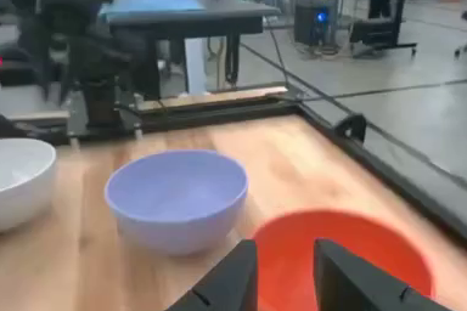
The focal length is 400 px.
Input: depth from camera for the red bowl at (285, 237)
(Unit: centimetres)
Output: Close to 36.7 cm.
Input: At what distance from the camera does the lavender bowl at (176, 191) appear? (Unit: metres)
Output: Roughly 0.482 m from the viewpoint.
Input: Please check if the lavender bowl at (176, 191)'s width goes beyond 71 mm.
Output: Yes
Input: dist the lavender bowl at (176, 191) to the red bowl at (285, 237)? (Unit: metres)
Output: My estimate is 0.172 m.
